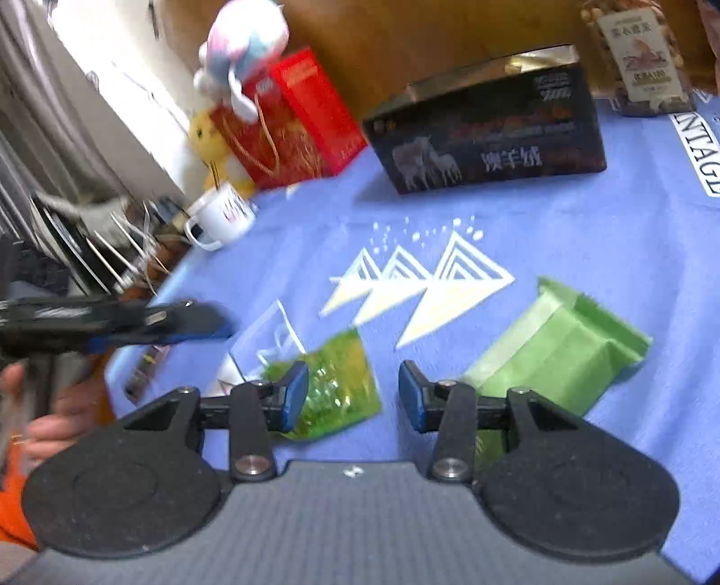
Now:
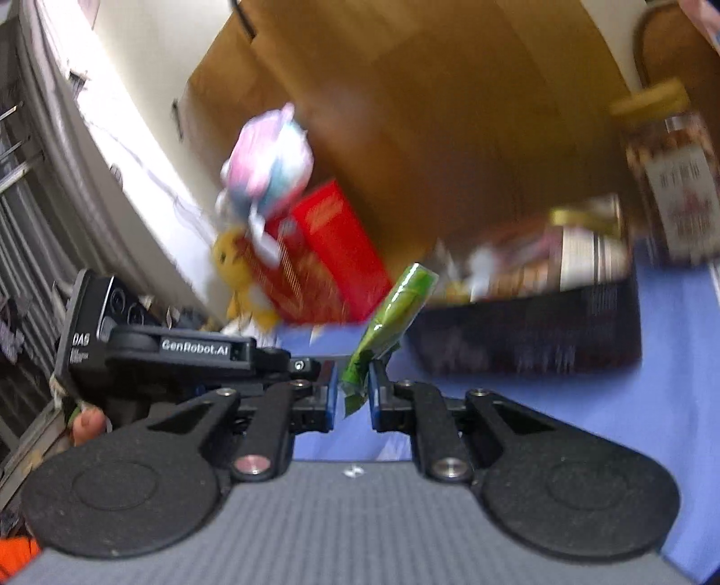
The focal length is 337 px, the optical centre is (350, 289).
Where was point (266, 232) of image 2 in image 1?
[243, 94]
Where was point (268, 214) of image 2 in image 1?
[245, 77]
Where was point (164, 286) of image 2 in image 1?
[139, 183]
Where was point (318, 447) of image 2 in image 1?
[295, 269]
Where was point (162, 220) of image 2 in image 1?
[137, 115]
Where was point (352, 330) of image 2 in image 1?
[326, 181]
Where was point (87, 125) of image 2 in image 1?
[61, 41]
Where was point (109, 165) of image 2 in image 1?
[85, 72]
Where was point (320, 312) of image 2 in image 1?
[295, 170]
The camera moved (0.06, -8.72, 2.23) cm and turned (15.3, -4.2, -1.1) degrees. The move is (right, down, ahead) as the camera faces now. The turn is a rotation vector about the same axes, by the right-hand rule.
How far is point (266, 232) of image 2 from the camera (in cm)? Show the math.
Match in image 1: (243, 94)
Lens distortion: too large to triangulate
Depth by eye: about 47.3 cm
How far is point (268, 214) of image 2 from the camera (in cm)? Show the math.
Match in image 1: (245, 77)
Lens distortion: too large to triangulate
Depth by eye: about 45.4 cm
